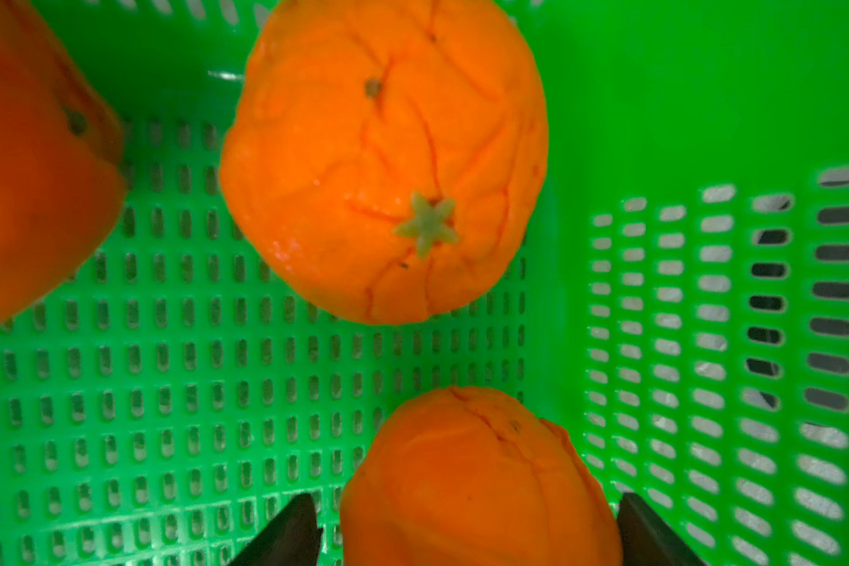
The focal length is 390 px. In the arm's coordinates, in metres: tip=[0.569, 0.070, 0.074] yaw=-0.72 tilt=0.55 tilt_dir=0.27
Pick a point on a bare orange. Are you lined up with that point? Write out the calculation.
Bare orange: at (481, 449)
Going straight down, the gripper lands at: (463, 511)
Gap right in the picture: about 0.000 m
Gap up in the picture: about 0.018 m
Picture right, in the arm's axes = (cos(yaw), sin(yaw)) = (cos(-0.72), sin(-0.72)) = (0.752, -0.659)
Picture up, in the arm's axes = (-sin(yaw), cos(yaw)) = (0.659, 0.752)
Move = gap right * picture right + gap up * picture up = 0.000 * (0.752, -0.659) + 0.018 * (0.659, 0.752) = (0.012, 0.014) m
New position = tip + move = (0.569, 0.070) + (0.012, 0.014) = (0.581, 0.084) m
Length of the move = sqrt(0.012^2 + 0.014^2) = 0.018 m
Lined up (within 0.02 m)? 0.018 < 0.02, so yes
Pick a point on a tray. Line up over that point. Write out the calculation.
Tray: at (706, 67)
Going straight down, the gripper lands at: (463, 511)
Gap right in the picture: about 0.049 m
Gap up in the picture: about 0.097 m
Picture right, in the arm's axes = (cos(yaw), sin(yaw)) = (cos(-0.72), sin(-0.72)) = (0.752, -0.659)
Picture up, in the arm's axes = (-sin(yaw), cos(yaw)) = (0.659, 0.752)
Move = gap right * picture right + gap up * picture up = 0.049 * (0.752, -0.659) + 0.097 * (0.659, 0.752) = (0.101, 0.041) m
New position = tip + move = (0.569, 0.070) + (0.101, 0.041) = (0.670, 0.111) m
Length of the move = sqrt(0.101^2 + 0.041^2) = 0.109 m
Lined up already (within 0.02 m)? 0.109 >= 0.02, so no
